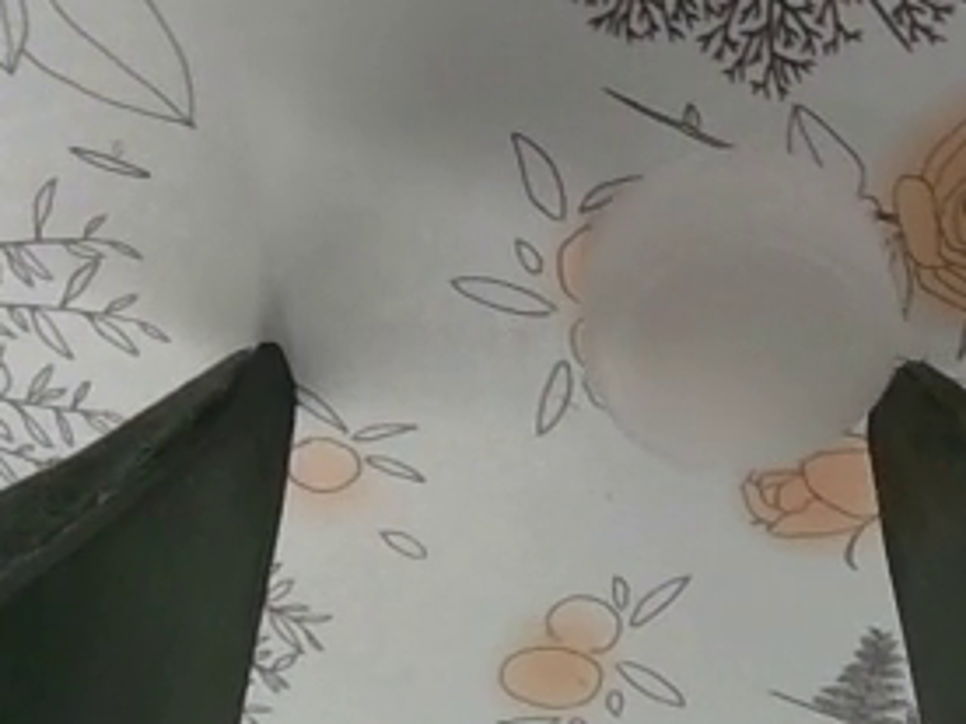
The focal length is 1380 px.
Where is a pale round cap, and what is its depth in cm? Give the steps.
Position in the image: (722, 320)
Endpoints: (583, 363), (888, 258)
Size in pixels = sqrt((888 - 583)^2 + (363 - 258)^2) = 323 px
Physical size ≈ 3.5 cm
Depth = focal length * physical size / size in pixels = 1380 * 3.5 / 323 = 15.0 cm
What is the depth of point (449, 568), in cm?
16.5
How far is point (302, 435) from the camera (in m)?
0.154
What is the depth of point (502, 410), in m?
0.154
